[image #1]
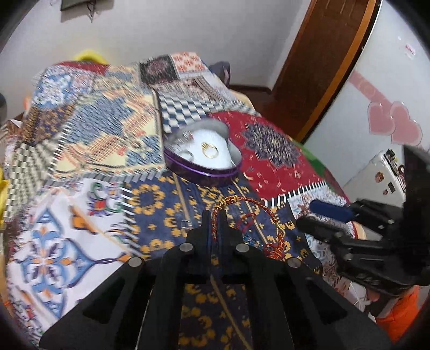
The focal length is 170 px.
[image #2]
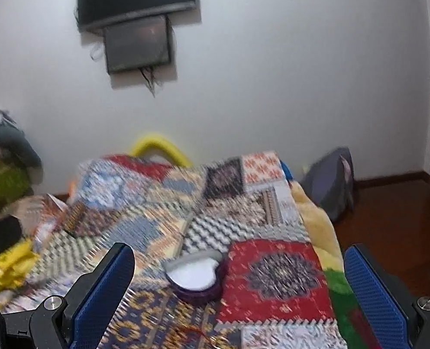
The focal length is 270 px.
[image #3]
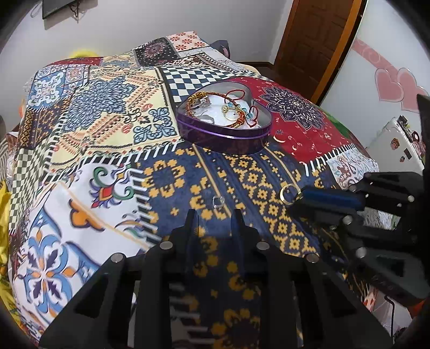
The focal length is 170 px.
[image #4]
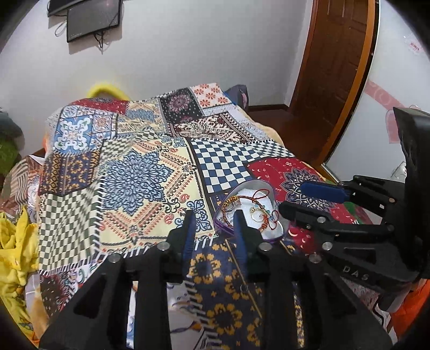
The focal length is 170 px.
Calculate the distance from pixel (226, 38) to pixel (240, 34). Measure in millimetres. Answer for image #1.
The 3D distance between pixel (226, 38) and pixel (240, 34) comes to 159 mm.
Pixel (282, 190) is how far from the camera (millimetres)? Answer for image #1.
From where the picture was taken, pixel (282, 190) is about 210 mm away.
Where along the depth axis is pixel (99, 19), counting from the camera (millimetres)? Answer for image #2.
Measured from the camera, pixel (99, 19) is 1272 mm away.
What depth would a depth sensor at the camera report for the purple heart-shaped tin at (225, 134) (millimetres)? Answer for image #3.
The distance from the camera to the purple heart-shaped tin at (225, 134) comes out to 149 mm.
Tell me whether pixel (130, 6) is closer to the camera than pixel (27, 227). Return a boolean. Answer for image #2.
false
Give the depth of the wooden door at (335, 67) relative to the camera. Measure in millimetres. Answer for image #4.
Along the camera's viewing axis, the wooden door at (335, 67) is 1079 mm out.
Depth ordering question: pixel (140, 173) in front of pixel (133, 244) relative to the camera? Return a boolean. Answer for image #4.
false
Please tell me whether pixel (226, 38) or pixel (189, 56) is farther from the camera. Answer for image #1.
Of the pair pixel (226, 38) and pixel (189, 56), the one farther out is pixel (226, 38).
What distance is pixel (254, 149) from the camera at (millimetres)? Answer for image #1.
As far as I can tell, pixel (254, 149) is 259 mm from the camera.
